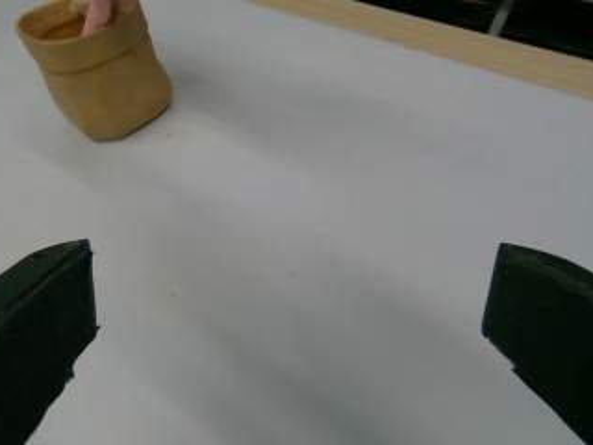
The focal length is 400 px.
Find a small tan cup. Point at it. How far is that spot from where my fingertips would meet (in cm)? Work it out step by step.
Where the fingertips would meet: pixel (279, 245), depth: about 11.2 cm
Small tan cup: pixel (102, 69), depth: about 25.0 cm
Forward = object depth - fingertip depth = 25.0 - 11.2 = 13.8 cm
Right of the fingertips: about -9.9 cm
Down from the fingertips: about -10.2 cm
Straight-line distance = sqrt(forward^2 + right^2 + down^2) = sqrt(13.8^2 + (-9.9)^2 + (-10.2)^2) = 19.8 cm
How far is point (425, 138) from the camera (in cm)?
27.0
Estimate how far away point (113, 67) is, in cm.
25.4
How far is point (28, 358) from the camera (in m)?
0.07
